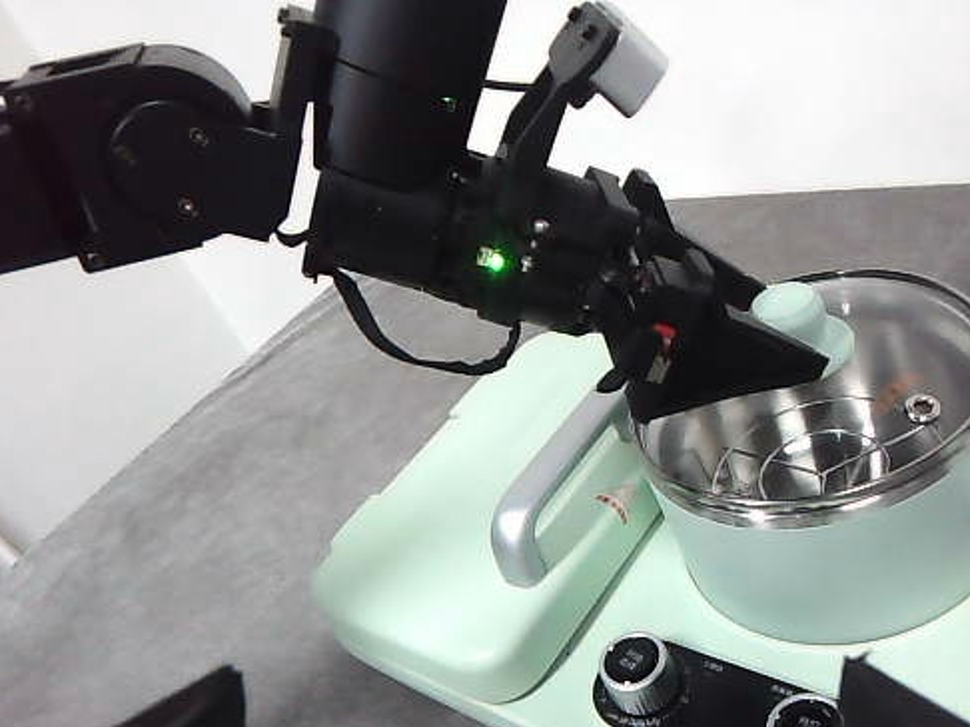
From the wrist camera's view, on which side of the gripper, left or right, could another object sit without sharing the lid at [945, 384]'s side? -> Left.
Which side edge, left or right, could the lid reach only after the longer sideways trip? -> Left.
